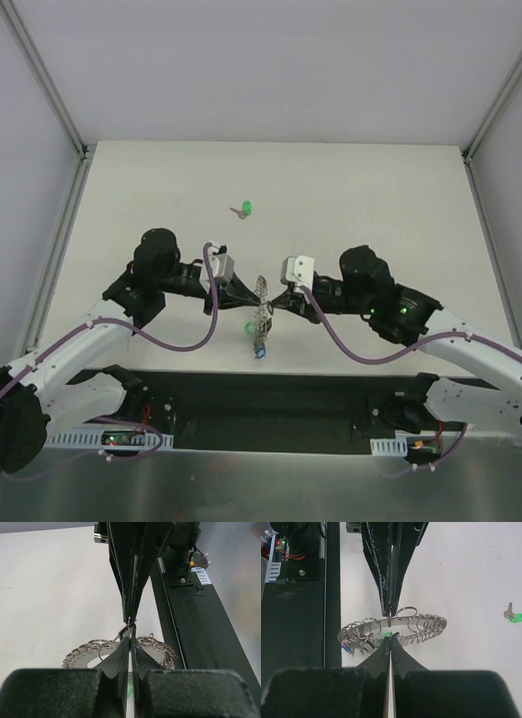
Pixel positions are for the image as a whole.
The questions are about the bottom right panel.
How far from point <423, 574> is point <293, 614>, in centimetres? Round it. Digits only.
33
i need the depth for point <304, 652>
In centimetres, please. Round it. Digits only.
32
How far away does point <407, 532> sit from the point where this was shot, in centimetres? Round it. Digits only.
12
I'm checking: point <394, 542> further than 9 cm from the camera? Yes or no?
Yes
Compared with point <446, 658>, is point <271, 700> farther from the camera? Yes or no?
No
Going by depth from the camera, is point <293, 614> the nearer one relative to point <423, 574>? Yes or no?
Yes
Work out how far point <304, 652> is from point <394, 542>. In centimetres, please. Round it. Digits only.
29
